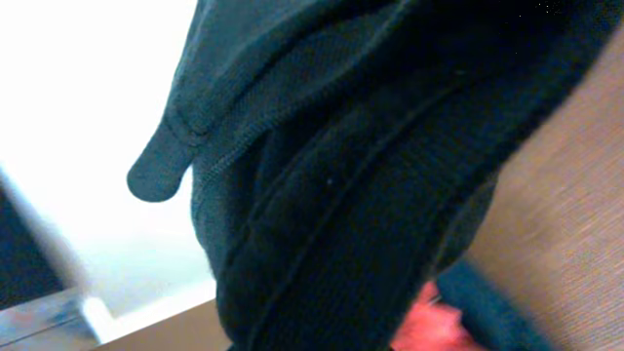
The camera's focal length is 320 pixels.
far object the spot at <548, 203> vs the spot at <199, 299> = spot at <199, 299>
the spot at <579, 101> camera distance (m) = 0.218
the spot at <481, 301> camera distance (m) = 0.290
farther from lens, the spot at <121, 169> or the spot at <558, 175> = spot at <121, 169>
